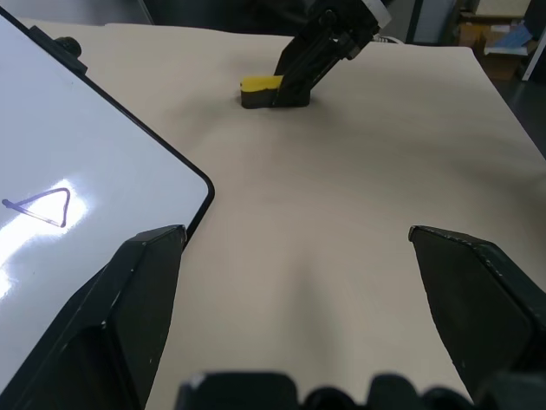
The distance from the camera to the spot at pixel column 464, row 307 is 76 mm.
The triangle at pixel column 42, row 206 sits 150 mm from the camera.
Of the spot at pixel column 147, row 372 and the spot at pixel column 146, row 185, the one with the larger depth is the spot at pixel column 146, row 185.
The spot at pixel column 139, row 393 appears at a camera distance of 67 mm.
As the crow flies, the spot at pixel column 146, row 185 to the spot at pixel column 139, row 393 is 143 mm.
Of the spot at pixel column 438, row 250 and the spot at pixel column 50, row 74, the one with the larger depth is the spot at pixel column 50, row 74.
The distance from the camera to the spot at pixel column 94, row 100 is 199 mm.
